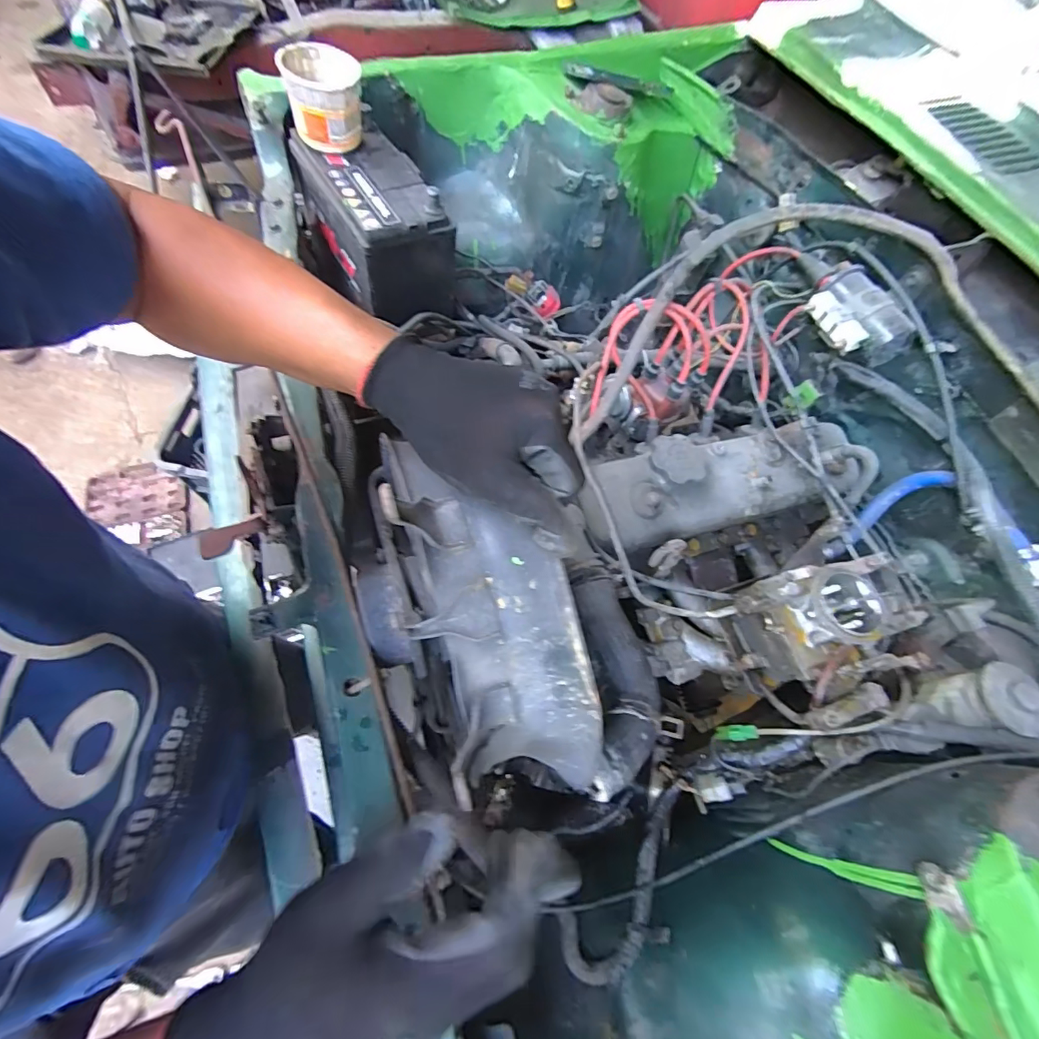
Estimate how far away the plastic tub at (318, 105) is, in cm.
61.0
